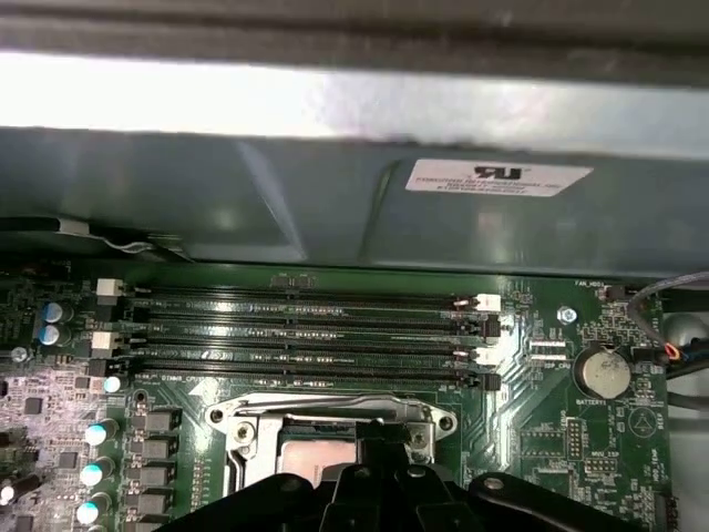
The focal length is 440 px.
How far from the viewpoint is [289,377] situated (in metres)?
0.181

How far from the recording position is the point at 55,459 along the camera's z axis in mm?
175

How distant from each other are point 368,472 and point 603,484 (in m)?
0.129

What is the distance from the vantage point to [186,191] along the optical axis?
0.108 metres

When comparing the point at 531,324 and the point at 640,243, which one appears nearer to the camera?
the point at 640,243

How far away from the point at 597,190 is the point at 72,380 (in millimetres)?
198

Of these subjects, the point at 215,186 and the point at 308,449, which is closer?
the point at 215,186

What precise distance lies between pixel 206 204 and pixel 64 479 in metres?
0.138

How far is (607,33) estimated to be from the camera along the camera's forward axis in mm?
40

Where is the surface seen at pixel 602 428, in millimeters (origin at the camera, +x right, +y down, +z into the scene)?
(105, 66, 183)

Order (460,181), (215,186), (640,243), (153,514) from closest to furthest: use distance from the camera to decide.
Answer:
(460,181)
(215,186)
(640,243)
(153,514)

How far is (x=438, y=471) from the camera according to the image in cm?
11.3

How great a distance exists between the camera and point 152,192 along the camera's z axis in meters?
0.111

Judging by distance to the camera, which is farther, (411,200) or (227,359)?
(227,359)

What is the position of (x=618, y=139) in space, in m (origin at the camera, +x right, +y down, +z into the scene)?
(0.025, -0.012, 0.040)

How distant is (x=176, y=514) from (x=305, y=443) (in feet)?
0.197

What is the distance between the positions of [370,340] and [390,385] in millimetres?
20

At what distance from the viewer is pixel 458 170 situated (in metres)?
0.077

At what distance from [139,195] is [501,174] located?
9.0 cm

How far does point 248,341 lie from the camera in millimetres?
181

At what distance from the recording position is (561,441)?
182 mm

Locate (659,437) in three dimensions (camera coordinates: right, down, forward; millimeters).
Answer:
(129, 70, 184)

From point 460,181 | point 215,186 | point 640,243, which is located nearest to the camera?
point 460,181
